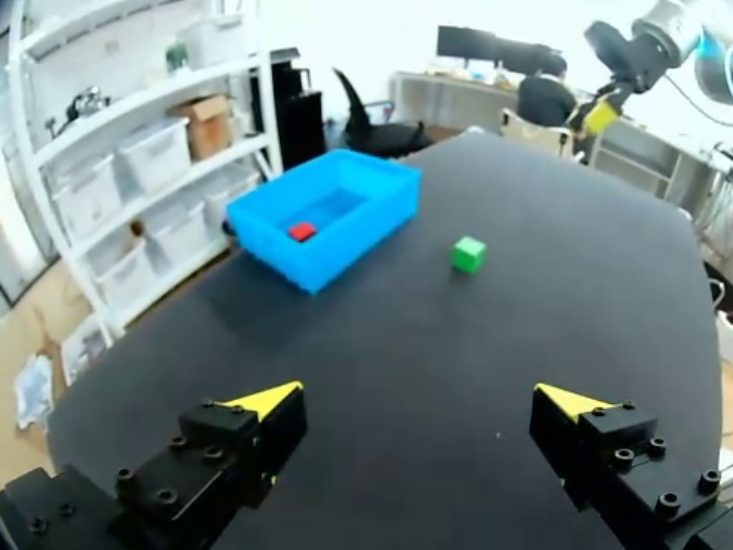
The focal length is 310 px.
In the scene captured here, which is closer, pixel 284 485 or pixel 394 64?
pixel 284 485

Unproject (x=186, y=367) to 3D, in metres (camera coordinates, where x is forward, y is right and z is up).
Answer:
(0.286, -0.196, -0.097)

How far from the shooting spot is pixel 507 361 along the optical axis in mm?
274

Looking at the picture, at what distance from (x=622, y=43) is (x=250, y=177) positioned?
156.6cm

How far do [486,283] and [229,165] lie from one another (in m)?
1.641

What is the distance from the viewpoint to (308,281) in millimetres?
344

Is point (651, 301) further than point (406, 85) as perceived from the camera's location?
No

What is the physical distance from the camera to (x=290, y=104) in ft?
5.021

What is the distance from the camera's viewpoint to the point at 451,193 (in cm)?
52.6

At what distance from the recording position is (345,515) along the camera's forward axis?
0.184 m

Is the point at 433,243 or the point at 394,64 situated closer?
the point at 433,243

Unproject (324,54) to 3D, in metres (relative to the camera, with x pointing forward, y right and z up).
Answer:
(1.896, -0.378, 1.616)

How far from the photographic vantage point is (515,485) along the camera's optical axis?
0.186 meters

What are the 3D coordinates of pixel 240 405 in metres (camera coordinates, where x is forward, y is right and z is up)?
(0.084, -0.040, -0.039)

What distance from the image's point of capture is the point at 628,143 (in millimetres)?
1842

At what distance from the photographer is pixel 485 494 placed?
185 mm

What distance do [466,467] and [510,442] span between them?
45 millimetres

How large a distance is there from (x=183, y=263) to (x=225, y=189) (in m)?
0.408

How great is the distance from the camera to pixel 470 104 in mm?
2686

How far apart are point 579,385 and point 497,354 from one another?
3.65 inches

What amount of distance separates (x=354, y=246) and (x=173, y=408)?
28.1cm

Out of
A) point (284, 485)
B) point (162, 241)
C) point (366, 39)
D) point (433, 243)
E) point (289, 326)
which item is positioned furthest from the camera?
point (366, 39)

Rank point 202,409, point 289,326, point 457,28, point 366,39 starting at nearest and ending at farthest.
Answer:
point 202,409 < point 289,326 < point 366,39 < point 457,28
